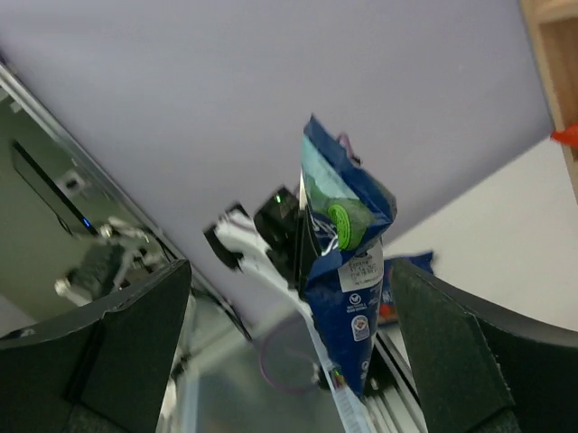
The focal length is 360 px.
(1) Going by depth from the camera, is the spot at pixel (304,416) the nearer one relative to the spot at pixel (286,161)?
Options: No | Yes
Solution: Yes
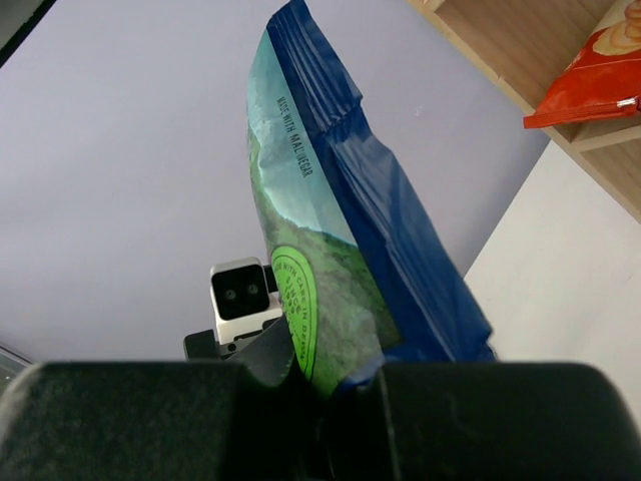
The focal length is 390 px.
(2) Going by depth from the camera, is the spot at pixel (301,308) the nearer one relative to the spot at pixel (27,303)?
Options: No | Yes
Solution: Yes
